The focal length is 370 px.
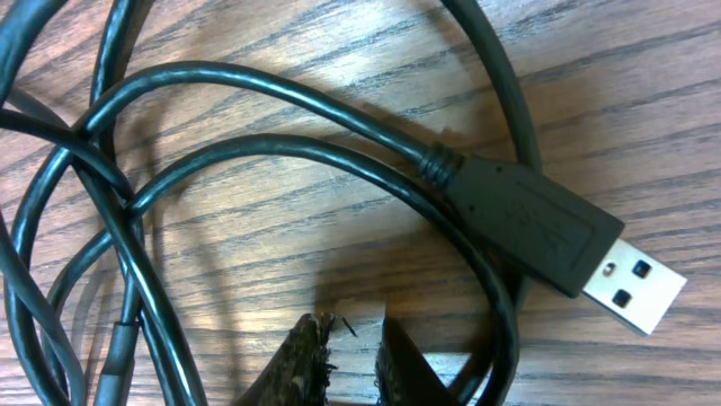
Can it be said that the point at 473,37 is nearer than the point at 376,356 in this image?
Yes

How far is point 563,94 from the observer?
0.07 meters

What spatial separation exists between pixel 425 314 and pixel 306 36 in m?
0.07

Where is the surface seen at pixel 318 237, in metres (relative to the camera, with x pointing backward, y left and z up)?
(-0.095, 0.010, -0.009)

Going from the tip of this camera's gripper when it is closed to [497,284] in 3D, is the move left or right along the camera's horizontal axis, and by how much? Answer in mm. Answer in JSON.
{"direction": "right", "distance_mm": 31}

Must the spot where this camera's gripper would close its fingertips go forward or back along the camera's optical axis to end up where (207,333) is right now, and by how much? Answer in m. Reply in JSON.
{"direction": "forward", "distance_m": 0.018}

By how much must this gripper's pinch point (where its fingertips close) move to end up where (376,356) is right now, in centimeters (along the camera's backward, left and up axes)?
(-0.4, -0.6, -0.7)

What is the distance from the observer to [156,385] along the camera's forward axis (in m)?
0.12

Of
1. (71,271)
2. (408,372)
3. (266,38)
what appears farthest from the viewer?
(71,271)

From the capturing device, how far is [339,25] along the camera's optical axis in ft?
0.26

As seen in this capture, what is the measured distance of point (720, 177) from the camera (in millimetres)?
70

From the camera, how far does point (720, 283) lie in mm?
75

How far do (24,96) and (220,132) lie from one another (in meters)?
0.06

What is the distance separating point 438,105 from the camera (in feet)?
0.26

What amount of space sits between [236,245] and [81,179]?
0.134 feet

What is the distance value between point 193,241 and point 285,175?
1.45 inches

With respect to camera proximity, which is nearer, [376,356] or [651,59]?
[651,59]

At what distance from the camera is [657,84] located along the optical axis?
0.226 ft

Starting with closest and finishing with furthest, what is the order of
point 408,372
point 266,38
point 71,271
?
point 408,372, point 266,38, point 71,271

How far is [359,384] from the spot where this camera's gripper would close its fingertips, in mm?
20

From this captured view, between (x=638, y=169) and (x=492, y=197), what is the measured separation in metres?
0.03

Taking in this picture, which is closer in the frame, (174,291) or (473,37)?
(473,37)

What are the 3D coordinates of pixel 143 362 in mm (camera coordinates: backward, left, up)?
(-123, 73, -55)

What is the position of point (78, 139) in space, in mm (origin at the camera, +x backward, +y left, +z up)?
(-83, 64, 14)

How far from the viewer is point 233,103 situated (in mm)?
91

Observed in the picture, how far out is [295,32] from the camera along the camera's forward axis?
0.08m

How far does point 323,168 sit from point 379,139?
1.7 cm
